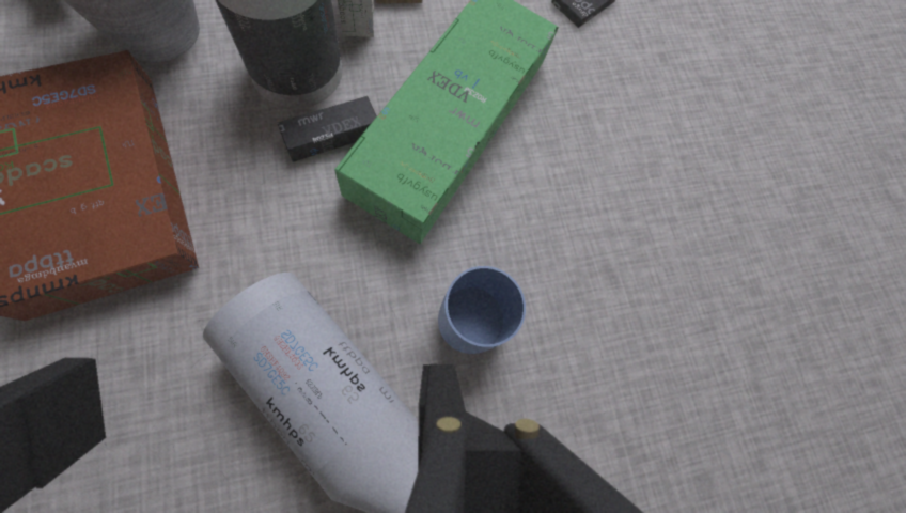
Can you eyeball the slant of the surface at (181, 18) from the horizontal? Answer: 79 deg
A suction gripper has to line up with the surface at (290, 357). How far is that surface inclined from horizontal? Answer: 3 deg
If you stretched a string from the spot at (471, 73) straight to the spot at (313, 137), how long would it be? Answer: 12.1 centimeters
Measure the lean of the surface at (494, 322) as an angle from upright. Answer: 90 deg
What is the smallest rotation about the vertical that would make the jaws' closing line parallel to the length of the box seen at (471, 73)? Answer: 60 deg
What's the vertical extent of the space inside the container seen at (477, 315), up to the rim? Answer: 4.9 centimeters
